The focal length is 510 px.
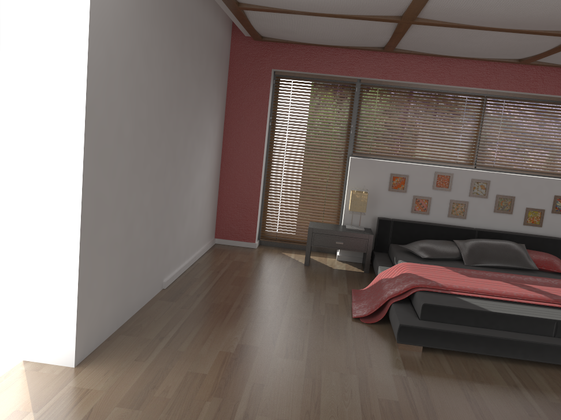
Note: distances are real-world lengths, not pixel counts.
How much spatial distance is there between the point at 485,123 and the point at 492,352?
3.29 metres

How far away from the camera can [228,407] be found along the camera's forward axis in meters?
2.60

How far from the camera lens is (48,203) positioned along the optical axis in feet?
8.94

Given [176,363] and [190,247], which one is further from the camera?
[190,247]

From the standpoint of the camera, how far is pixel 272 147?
6.18 m

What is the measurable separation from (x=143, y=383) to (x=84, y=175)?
115 centimetres

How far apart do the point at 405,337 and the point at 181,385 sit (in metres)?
1.57

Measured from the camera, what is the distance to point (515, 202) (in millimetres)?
5679

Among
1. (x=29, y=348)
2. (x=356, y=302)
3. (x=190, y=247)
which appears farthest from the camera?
(x=190, y=247)

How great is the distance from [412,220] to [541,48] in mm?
2190

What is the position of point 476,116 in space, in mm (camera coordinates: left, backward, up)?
(-2267, -5914, 1086)

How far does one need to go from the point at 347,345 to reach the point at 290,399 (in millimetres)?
887

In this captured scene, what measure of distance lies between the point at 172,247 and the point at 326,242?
5.82 ft

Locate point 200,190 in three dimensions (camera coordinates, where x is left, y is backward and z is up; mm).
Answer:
(816, -5214, 197)

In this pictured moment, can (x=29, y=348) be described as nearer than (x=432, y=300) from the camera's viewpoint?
Yes

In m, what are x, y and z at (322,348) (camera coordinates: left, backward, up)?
(-0.28, -3.43, -0.93)

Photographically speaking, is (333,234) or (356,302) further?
(333,234)

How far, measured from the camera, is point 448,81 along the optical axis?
567 cm

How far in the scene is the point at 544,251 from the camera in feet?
18.2

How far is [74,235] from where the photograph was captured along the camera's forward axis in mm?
2736

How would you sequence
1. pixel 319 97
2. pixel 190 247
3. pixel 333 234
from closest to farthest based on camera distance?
1. pixel 190 247
2. pixel 333 234
3. pixel 319 97

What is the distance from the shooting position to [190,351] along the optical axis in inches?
126

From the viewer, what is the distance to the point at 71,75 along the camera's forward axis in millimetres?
2615
